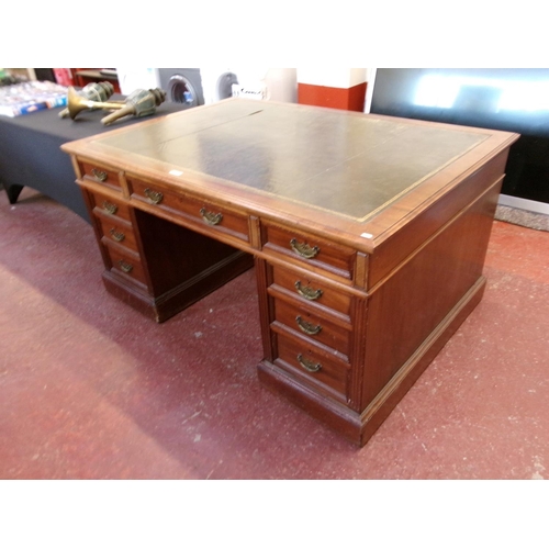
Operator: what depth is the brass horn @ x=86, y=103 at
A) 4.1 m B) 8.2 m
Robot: A
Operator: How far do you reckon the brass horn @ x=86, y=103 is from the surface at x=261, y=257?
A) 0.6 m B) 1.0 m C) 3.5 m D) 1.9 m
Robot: D
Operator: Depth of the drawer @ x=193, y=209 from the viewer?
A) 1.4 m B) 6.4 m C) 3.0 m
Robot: C
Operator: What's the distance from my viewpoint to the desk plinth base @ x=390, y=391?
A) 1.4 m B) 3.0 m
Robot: B
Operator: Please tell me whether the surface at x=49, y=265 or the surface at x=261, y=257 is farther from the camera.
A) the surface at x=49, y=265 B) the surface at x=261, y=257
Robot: A
